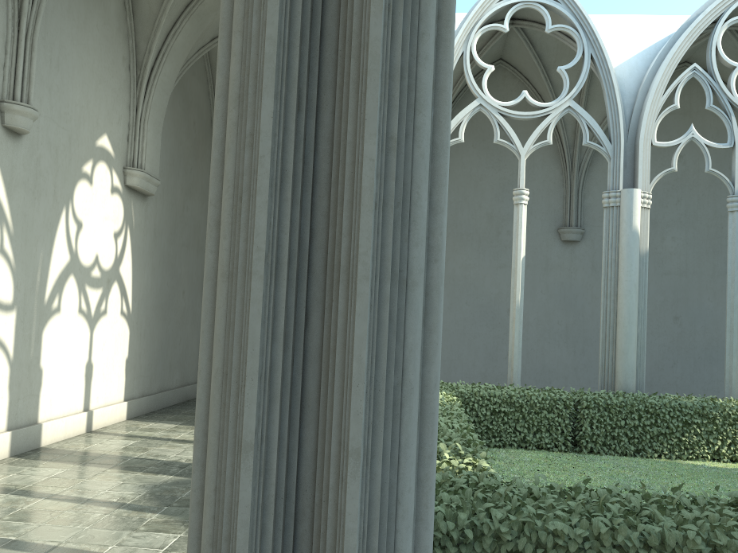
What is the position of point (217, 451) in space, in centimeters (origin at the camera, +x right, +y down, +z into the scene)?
(-62, 72, 288)

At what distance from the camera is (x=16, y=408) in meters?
8.40

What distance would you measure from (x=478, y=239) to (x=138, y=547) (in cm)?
1152

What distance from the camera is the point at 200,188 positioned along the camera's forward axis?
15061 mm

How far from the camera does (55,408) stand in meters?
9.32

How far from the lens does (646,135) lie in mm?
11290

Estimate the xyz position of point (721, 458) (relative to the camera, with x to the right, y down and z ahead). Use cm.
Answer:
(491, 254, 989)

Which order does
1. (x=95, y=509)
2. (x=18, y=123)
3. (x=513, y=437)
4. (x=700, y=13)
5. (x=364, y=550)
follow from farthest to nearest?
1. (x=700, y=13)
2. (x=513, y=437)
3. (x=18, y=123)
4. (x=95, y=509)
5. (x=364, y=550)

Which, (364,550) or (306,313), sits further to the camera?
(306,313)

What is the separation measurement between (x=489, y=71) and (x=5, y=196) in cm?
752

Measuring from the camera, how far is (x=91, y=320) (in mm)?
10259

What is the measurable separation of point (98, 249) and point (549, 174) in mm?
9708

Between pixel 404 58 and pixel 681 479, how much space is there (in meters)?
7.55

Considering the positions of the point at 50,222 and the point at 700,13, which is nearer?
the point at 50,222

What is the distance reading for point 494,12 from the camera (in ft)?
38.4

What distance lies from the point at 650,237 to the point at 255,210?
14.2 m

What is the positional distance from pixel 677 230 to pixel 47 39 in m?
12.7

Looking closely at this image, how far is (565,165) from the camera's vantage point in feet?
50.9

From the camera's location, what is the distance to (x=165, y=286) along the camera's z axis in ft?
43.5

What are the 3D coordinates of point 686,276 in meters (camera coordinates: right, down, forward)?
(6.81, 0.00, 15.25)

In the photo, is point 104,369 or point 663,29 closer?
point 104,369

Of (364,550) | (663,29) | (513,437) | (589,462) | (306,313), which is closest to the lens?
(364,550)

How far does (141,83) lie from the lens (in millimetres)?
11353
